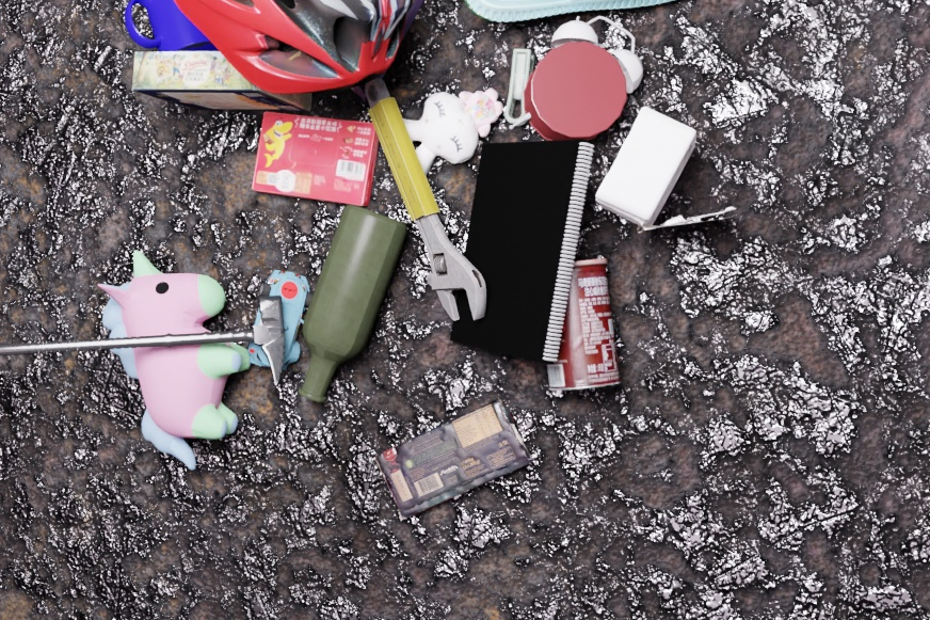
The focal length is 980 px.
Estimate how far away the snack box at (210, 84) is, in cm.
103.9
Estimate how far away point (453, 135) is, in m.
0.994
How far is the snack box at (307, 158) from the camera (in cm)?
106.9
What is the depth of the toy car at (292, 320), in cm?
106.1
